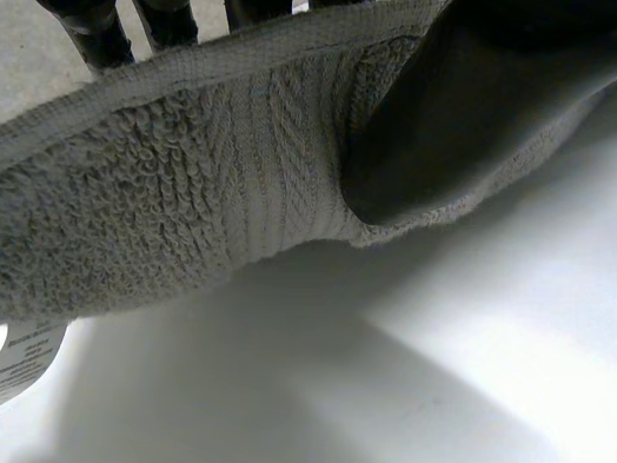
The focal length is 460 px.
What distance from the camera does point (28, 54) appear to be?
24.02 inches

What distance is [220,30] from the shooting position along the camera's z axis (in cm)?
74.9

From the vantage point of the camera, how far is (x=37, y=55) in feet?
2.02

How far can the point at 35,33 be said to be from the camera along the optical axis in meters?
0.61

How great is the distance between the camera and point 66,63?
0.64 m

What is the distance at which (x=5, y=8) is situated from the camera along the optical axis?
0.58 m
